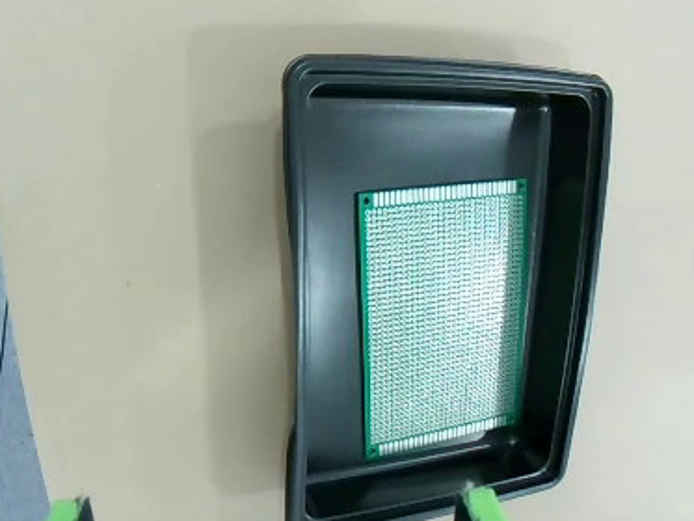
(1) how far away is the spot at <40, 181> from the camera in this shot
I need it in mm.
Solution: 218 mm
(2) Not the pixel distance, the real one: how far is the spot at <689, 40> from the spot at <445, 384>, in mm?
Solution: 224 mm
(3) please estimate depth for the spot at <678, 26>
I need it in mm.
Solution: 310 mm
